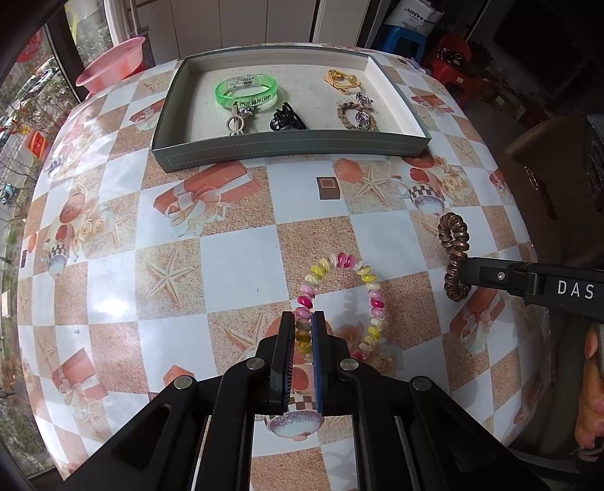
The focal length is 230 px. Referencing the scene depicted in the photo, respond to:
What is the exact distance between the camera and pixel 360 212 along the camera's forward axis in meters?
0.212

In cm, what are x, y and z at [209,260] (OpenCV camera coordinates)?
(-7.5, 1.1, 18.1)

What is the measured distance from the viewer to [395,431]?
0.044 m

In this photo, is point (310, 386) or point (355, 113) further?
point (355, 113)

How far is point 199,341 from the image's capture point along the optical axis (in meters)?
0.159

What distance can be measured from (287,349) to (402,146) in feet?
0.779

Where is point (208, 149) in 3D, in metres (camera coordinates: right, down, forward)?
(-0.085, -0.088, 0.189)

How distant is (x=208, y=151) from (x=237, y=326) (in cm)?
15.5

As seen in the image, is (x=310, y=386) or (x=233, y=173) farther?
(x=233, y=173)

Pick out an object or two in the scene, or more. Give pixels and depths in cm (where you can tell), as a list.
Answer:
- translucent green plastic bangle [247,90]
- starfish-patterned checkered tablecloth [241,265]: 18.3 cm
- bead [343,81]: 28.2 cm
- small metal clip [237,121]: 21.3 cm

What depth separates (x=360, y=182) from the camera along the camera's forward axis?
0.735 feet

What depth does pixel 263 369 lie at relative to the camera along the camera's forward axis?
7.4 cm

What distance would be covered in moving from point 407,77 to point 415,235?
355 mm

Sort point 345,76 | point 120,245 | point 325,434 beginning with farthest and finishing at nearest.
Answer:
1. point 345,76
2. point 120,245
3. point 325,434

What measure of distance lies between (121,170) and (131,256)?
11.3cm

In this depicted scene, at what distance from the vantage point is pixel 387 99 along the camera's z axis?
10.87 inches

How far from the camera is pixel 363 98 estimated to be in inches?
10.31

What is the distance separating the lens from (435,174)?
0.246 m
